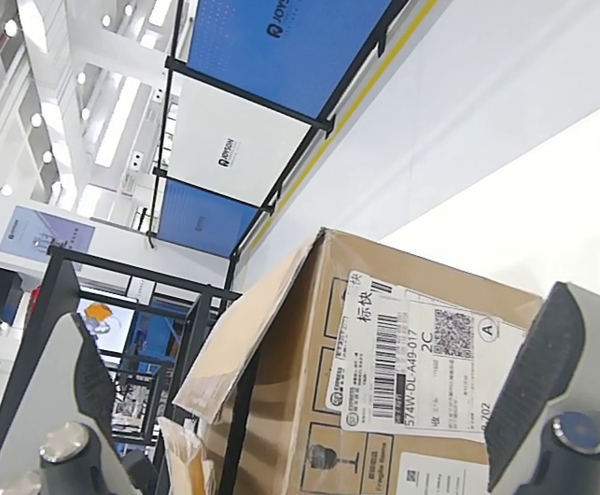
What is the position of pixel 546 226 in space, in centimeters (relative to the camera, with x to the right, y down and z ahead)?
(17.3, -1.2, 30.7)

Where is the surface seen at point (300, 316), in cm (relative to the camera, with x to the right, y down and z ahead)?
(-0.1, 4.0, 24.3)

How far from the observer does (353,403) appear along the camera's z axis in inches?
8.85

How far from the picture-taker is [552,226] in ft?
0.990

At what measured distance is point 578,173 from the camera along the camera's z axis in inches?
11.53

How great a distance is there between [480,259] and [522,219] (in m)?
0.051

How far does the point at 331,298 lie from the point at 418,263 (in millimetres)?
58

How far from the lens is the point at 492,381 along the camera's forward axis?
254 mm

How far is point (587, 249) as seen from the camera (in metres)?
0.269

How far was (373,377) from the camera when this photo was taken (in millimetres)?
231

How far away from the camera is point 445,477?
9.08 inches

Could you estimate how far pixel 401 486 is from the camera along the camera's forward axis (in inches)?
8.75

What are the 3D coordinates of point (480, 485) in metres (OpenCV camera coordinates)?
(0.099, 0.134, 0.236)

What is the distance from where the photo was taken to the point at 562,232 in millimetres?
293

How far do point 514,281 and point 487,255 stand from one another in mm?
43
